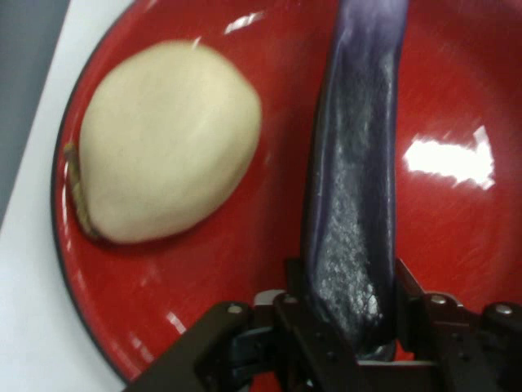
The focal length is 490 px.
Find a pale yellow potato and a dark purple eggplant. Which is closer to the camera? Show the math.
Pale yellow potato: pixel (169, 136), depth: about 19.6 cm
Dark purple eggplant: pixel (348, 220), depth: about 16.7 cm
Comparison: 16.7 < 19.6
Closer: dark purple eggplant
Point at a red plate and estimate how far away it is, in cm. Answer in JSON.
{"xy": [139, 294], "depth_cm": 23.3}
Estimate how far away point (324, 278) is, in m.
0.163
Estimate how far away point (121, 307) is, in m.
0.224
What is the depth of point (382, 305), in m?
0.163
